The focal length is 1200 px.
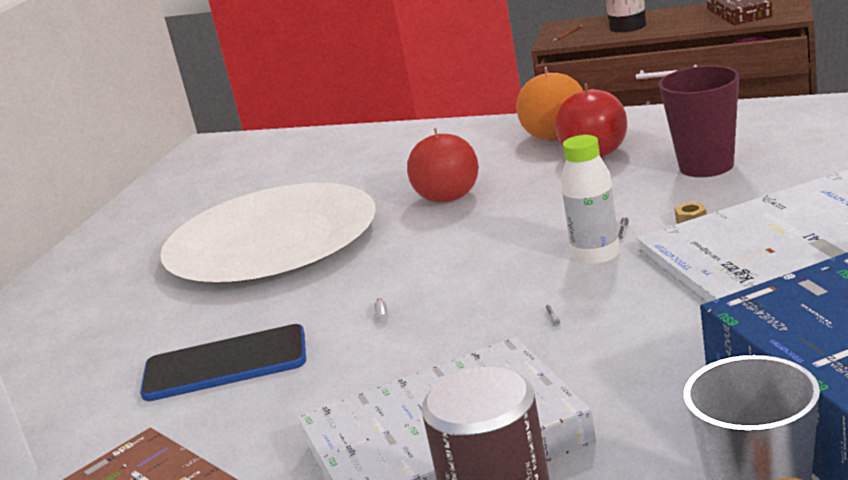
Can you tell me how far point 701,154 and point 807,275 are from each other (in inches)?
14.49

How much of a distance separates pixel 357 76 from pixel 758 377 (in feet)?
4.219

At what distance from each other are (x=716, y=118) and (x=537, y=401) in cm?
44.0

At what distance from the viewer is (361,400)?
0.887 m

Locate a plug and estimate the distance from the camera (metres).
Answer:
[381,309], 1.045 metres

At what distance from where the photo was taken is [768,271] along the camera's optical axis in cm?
97.6

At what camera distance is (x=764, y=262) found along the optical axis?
991 mm

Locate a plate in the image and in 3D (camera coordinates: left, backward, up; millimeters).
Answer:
[268, 232], at (164, -1262, 8)

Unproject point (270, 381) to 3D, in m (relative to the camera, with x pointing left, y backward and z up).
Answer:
(0.127, -0.991, -0.117)

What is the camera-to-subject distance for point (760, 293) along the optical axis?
818 millimetres

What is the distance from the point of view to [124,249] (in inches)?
51.34

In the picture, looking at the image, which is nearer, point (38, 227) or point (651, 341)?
point (651, 341)

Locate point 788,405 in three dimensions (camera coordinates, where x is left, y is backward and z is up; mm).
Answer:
(-217, -713, -98)

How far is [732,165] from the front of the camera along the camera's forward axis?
1.199 meters

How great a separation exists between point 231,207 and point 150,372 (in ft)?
1.083

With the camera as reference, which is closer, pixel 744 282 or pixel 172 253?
pixel 744 282

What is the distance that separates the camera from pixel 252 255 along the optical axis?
3.991ft

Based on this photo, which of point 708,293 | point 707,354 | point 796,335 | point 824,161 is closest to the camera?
point 796,335

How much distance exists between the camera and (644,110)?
139.0cm
